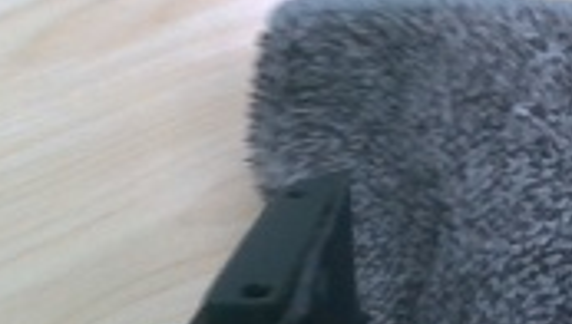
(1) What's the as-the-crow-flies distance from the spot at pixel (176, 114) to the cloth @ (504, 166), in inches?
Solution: 3.1 in
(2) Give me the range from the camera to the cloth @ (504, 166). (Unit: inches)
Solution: 5.8 in
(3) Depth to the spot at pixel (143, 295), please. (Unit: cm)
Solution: 15.5 cm
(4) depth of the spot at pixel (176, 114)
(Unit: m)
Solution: 0.181 m
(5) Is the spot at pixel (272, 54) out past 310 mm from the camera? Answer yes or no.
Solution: no
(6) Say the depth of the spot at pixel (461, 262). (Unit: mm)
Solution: 137 mm
